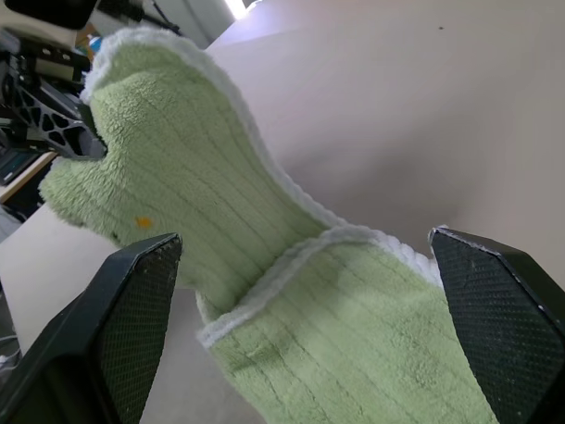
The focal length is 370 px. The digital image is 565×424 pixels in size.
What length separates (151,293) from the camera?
0.078 metres

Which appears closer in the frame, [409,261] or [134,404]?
[134,404]

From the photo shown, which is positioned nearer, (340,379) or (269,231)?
(340,379)

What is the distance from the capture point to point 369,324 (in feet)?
0.588

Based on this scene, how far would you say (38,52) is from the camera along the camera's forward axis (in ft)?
0.607

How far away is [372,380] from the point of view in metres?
0.161

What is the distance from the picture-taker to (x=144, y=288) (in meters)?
0.074

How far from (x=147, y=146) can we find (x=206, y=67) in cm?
4.8

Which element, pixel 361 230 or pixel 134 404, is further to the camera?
pixel 361 230

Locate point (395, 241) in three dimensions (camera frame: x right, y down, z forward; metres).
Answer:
(0.065, 0.017, 0.212)

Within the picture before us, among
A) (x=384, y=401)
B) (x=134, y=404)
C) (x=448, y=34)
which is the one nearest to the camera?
(x=134, y=404)

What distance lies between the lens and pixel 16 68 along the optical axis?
7.02 inches

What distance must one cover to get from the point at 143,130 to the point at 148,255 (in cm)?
10.3

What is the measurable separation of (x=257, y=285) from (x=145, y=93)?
125mm

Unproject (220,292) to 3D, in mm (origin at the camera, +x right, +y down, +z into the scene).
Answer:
(-36, 47, 213)

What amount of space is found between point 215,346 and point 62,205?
0.112 m

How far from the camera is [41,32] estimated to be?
192 millimetres

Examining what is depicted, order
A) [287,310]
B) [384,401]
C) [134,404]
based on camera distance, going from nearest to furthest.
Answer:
[134,404], [384,401], [287,310]

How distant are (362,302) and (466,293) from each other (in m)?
0.110

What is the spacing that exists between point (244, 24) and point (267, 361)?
72.9 cm

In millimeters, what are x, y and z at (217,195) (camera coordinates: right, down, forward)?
(-35, -9, 196)

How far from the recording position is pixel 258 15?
748 mm

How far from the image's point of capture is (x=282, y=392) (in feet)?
0.589
